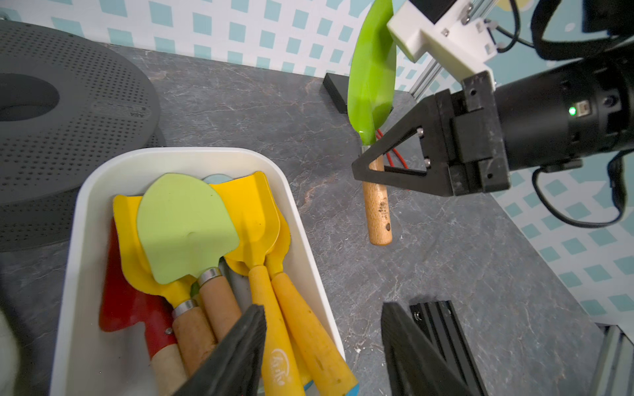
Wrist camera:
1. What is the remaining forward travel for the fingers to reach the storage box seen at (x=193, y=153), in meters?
0.143 m.
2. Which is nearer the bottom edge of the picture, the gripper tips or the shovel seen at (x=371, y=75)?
The gripper tips.
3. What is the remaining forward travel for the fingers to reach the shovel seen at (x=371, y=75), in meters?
0.152 m.
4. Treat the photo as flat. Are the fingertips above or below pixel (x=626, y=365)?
Above.
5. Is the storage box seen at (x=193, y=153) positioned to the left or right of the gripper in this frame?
Left.
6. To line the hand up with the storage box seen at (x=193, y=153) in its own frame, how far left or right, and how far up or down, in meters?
0.122 m to the left; 0.023 m up.
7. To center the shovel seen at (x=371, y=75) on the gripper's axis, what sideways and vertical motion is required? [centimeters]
4.5 cm to the right; 8.6 cm up.
